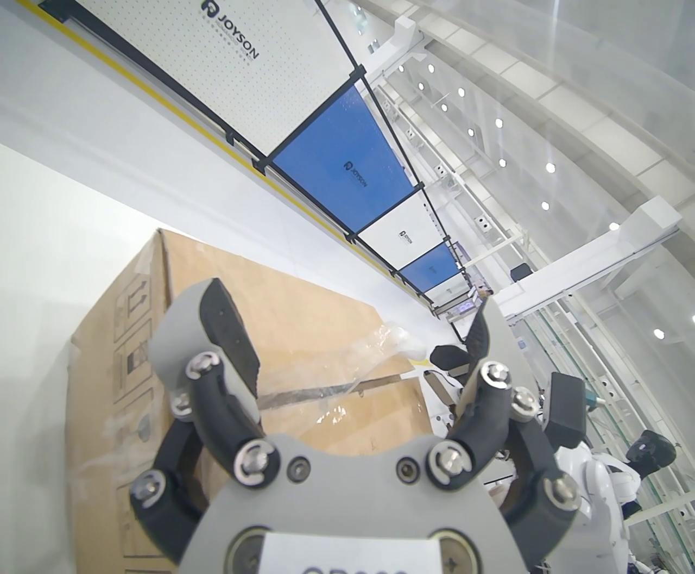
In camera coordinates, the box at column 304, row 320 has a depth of 0.23 m.
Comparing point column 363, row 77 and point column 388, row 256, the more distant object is point column 388, row 256.
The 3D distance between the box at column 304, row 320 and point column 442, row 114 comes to 8.19 m.
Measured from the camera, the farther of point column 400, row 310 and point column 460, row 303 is point column 460, row 303.
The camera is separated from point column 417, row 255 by 4.12 m.
